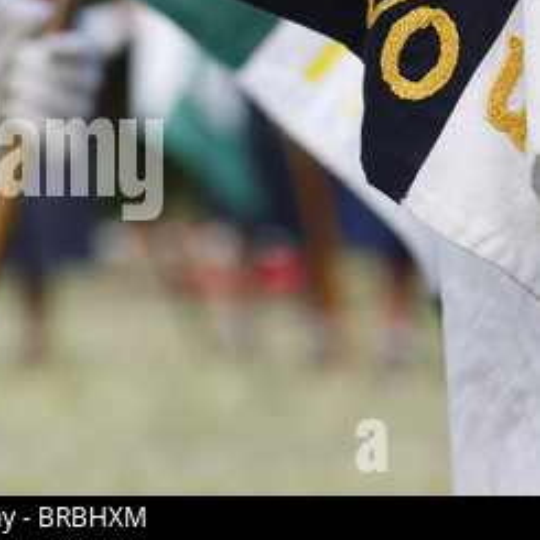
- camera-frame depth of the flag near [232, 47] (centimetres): 168.1
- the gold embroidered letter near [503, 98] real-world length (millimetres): 55
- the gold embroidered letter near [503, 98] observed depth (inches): 45.6
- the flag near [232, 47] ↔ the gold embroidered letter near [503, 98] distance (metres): 0.533
